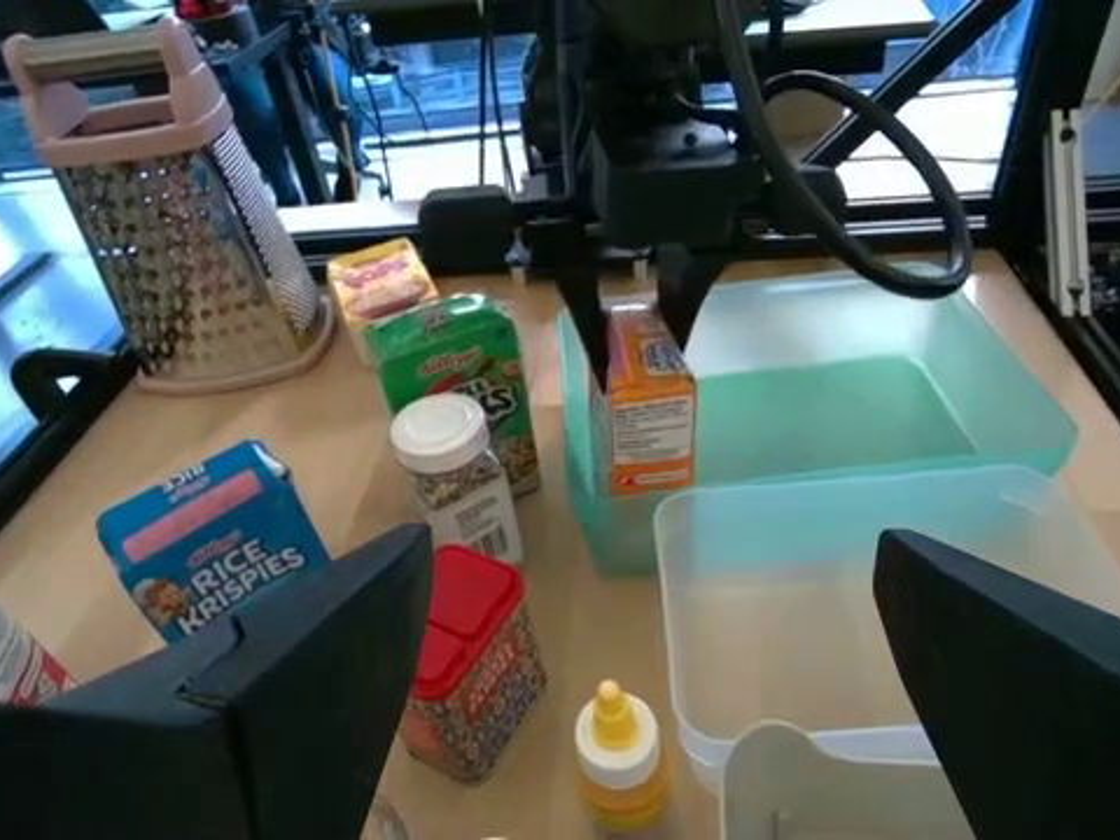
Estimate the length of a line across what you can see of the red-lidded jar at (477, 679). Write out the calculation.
Physical size ≈ 9.5 cm
Opposite edges: (458, 777), (501, 564)
Size in the image = √((501 - 458)² + (777 - 564)²) = 217 px
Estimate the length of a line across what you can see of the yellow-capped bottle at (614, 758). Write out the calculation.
Physical size ≈ 2.6 cm
Opposite edges: (582, 762), (661, 754)
Size in the image = √((661 - 582)² + (762 - 754)²) = 79 px
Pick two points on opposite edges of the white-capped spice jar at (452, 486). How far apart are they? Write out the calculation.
Physical size ≈ 4.6 cm
Opposite edges: (413, 501), (503, 469)
Size in the image = √((503 - 413)² + (501 - 469)²) = 96 px
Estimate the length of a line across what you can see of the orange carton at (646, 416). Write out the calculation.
Physical size ≈ 9.1 cm
Opposite edges: (636, 304), (653, 492)
Size in the image = √((653 - 636)² + (492 - 304)²) = 189 px
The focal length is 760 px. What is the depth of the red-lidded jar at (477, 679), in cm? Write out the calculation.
Depth = focal length · physical size / size in the image = 760 · 9.5 / 217 = 33.3 cm
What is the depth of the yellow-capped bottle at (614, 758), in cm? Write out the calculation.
Depth = focal length · physical size / size in the image = 760 · 2.6 / 79 = 25.0 cm
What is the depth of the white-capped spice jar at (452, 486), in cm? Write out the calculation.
Depth = focal length · physical size / size in the image = 760 · 4.6 / 96 = 36.4 cm
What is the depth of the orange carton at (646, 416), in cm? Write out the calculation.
Depth = focal length · physical size / size in the image = 760 · 9.1 / 189 = 36.6 cm
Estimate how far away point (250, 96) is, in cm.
209.8
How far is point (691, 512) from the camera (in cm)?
37.3
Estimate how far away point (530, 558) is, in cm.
43.2
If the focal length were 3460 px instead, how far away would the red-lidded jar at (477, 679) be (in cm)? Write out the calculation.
Depth = focal length · physical size / size in the image = 3460 · 9.5 / 217 = 151.5 cm
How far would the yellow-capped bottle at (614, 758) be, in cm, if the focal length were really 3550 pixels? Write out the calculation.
Depth = focal length · physical size / size in the image = 3550 · 2.6 / 79 = 116.8 cm
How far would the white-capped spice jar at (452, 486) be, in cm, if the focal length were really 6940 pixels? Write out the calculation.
Depth = focal length · physical size / size in the image = 6940 · 4.6 / 96 = 332.5 cm
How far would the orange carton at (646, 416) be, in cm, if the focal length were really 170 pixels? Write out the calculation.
Depth = focal length · physical size / size in the image = 170 · 9.1 / 189 = 8.2 cm
